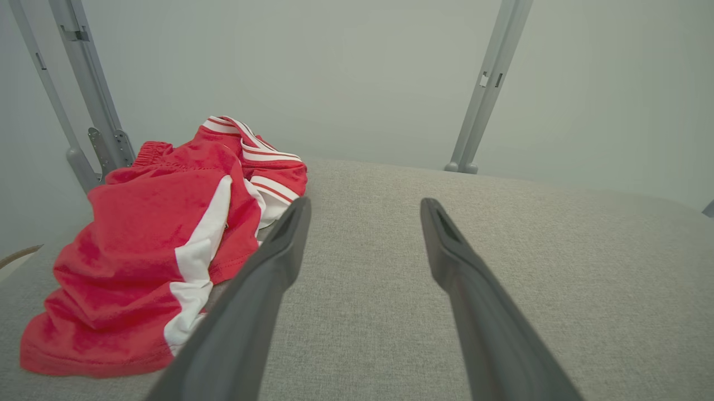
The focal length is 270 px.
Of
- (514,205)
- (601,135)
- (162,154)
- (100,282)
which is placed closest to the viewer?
(100,282)

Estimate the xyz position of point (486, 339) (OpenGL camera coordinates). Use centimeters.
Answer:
(3.0, -3.4, -6.1)

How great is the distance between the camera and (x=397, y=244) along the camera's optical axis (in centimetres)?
29.4

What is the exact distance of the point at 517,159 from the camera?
2.519ft

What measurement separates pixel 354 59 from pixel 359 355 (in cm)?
60.1

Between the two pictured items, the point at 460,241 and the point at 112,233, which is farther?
the point at 112,233

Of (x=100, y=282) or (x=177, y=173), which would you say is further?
(x=177, y=173)

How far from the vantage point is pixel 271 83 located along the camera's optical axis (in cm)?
64.9

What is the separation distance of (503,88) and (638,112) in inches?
15.48

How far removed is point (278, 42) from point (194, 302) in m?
0.59

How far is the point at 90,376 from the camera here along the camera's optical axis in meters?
0.17

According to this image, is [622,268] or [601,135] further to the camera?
[601,135]

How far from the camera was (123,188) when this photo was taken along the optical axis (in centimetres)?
22.4

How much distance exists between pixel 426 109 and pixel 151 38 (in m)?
0.66

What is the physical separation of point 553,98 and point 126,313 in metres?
0.88

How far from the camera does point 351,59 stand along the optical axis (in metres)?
0.62

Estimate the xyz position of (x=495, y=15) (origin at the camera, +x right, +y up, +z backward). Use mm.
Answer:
(301, 386, -577)

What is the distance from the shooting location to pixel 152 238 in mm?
216

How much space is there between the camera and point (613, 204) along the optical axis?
1.481 ft

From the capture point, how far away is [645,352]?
22.0 centimetres

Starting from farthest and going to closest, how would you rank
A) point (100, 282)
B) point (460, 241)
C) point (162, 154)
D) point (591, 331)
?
point (162, 154) → point (591, 331) → point (100, 282) → point (460, 241)

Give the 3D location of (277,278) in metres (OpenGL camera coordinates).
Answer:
(-0.023, -0.025, -0.079)

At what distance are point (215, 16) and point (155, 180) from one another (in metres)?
0.51
